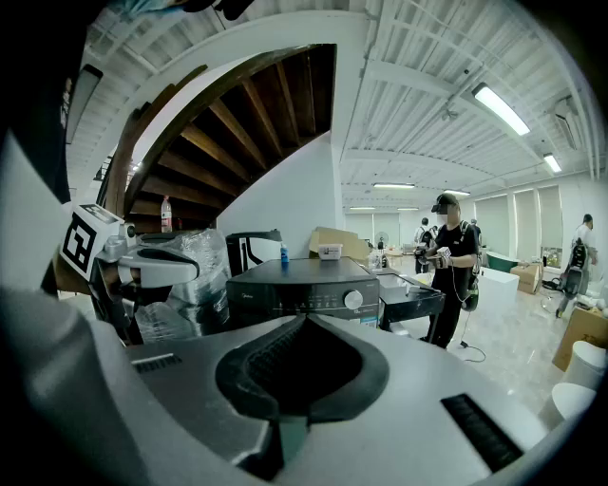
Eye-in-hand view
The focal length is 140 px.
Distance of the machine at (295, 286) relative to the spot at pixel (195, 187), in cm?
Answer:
165.0cm
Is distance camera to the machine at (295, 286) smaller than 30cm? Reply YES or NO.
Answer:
NO
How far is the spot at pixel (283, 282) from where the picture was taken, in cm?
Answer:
49.9cm
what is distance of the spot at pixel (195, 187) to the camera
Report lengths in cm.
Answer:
130.6cm
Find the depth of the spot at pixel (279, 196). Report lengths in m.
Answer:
1.879m
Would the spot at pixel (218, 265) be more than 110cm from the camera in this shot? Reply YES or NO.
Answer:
NO
